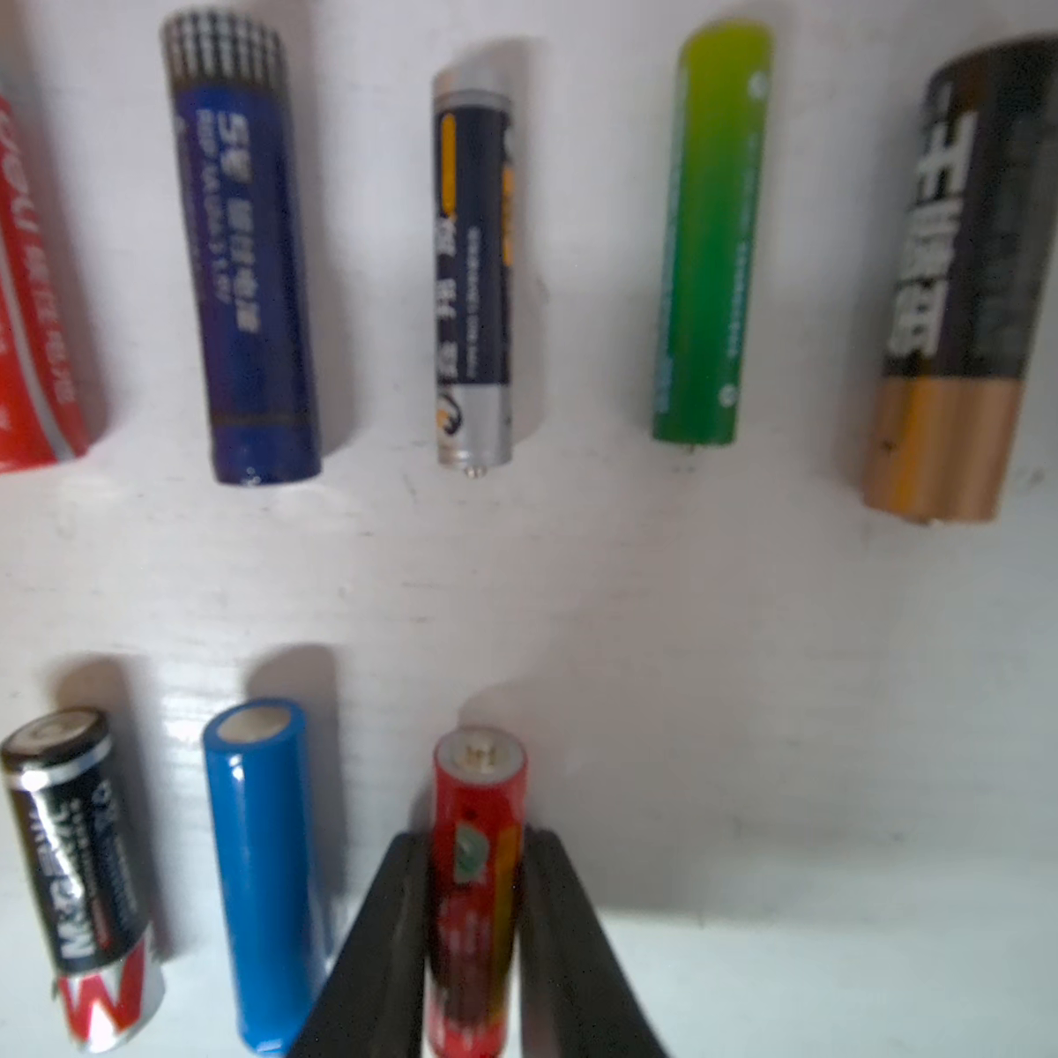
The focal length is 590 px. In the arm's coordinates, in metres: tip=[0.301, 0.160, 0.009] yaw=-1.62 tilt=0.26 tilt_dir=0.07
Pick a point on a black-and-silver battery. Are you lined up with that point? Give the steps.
Black-and-silver battery: at (474, 108)
Where the gripper would land: (467, 863)
Gap right in the picture ≈ 0.000 m
Gap up in the picture ≈ 0.098 m
Picture right, in the arm's axes = (cos(yaw), sin(yaw)) = (cos(-1.62), sin(-1.62)) = (-0.049, -0.999)
Picture up, in the arm's axes = (-sin(yaw), cos(yaw)) = (0.999, -0.049)
Move = gap right × picture right + gap up × picture up = 0.000 × (-0.049, -0.999) + 0.098 × (0.999, -0.049) = (0.098, -0.005) m
New position = tip + move = (0.301, 0.160) + (0.098, -0.005) = (0.399, 0.155) m
Distance to move = √(0.098² + (-0.005)²) = 0.098 m
Lined up (within 0.02 m)? 0.098 ≥ 0.02, so no
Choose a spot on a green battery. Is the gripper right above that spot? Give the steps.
Green battery: at (709, 207)
Where the gripper would land: (467, 863)
Gap right in the picture ≈ 0.028 m
Gap up in the picture ≈ 0.088 m
Picture right, in the arm's axes = (cos(yaw), sin(yaw)) = (cos(-1.62), sin(-1.62)) = (-0.049, -0.999)
Picture up, in the arm's axes = (-sin(yaw), cos(yaw)) = (0.999, -0.049)
Move = gap right × picture right + gap up × picture up = 0.028 × (-0.049, -0.999) + 0.088 × (0.999, -0.049) = (0.087, -0.032) m
New position = tip + move = (0.301, 0.160) + (0.087, -0.032) = (0.388, 0.128) m
Distance to move = √(0.087² + (-0.032)²) = 0.093 m
Lined up (within 0.02 m)? 0.093 ≥ 0.02, so no
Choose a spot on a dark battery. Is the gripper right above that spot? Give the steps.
Dark battery: at (227, 68)
Where the gripper would land: (467, 863)
Gap right in the picture ≈ -0.025 m
Gap up in the picture ≈ 0.100 m
Picture right, in the arm's axes = (cos(yaw), sin(yaw)) = (cos(-1.62), sin(-1.62)) = (-0.049, -0.999)
Picture up, in the arm's axes = (-sin(yaw), cos(yaw)) = (0.999, -0.049)
Move = gap right × picture right + gap up × picture up = -0.025 × (-0.049, -0.999) + 0.100 × (0.999, -0.049) = (0.101, 0.020) m
New position = tip + move = (0.301, 0.160) + (0.101, 0.020) = (0.402, 0.180) m
Distance to move = √(0.101² + 0.020²) = 0.103 m
Lined up (within 0.02 m)? 0.103 ≥ 0.02, so no
